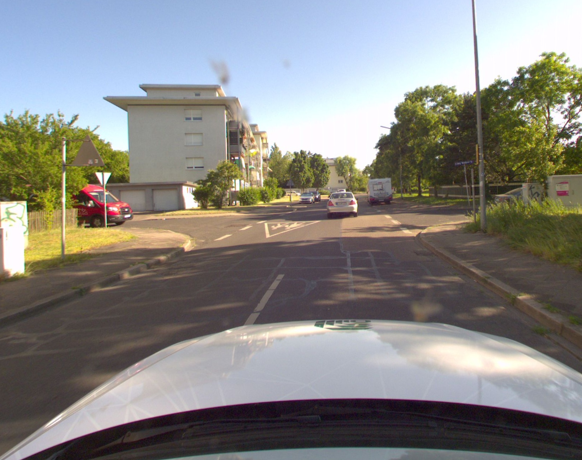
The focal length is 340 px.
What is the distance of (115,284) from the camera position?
7512 millimetres

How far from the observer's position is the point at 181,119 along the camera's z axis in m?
39.9

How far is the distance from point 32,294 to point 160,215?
75.1ft

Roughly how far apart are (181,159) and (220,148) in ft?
14.8

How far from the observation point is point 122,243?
40.7ft

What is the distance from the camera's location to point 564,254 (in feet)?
19.3

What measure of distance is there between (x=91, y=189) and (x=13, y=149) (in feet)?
18.4

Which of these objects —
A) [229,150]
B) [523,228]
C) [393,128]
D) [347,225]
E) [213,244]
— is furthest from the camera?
[229,150]

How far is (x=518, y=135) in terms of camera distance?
13033 mm

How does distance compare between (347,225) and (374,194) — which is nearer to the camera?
(347,225)

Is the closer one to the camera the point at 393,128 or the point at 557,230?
the point at 557,230

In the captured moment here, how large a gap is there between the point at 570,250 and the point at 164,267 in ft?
28.8

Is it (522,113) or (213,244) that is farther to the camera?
(522,113)

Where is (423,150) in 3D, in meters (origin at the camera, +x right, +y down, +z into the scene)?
(13.42, -7.88, 32.64)

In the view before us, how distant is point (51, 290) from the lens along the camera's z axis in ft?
22.3

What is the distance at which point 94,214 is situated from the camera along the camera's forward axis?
20229mm

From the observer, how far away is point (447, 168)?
1054 inches

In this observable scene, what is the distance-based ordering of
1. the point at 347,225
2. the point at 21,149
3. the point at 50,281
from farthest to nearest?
the point at 21,149, the point at 347,225, the point at 50,281

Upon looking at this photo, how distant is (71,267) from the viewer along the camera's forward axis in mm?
8695

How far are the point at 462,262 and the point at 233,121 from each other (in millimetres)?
38030

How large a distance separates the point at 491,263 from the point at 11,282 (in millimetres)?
9163

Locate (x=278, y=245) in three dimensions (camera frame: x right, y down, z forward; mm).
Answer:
(-306, 410, 10410)

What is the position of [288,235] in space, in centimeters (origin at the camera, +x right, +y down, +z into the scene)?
(0, 16, 1243)
